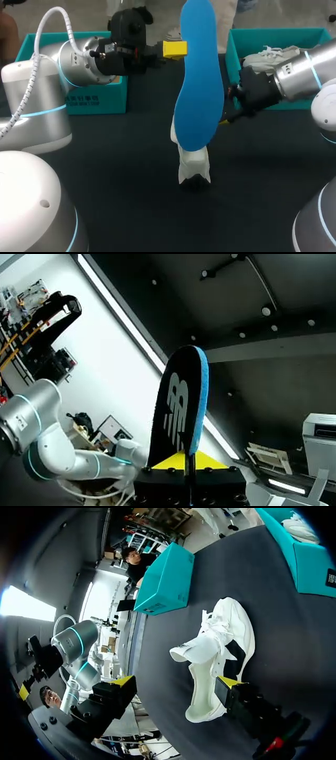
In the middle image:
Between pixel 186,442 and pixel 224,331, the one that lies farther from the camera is pixel 224,331.
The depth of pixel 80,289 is 2.70 metres.
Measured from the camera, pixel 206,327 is 2.92 metres away.
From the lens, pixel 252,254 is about 1.51 metres away.
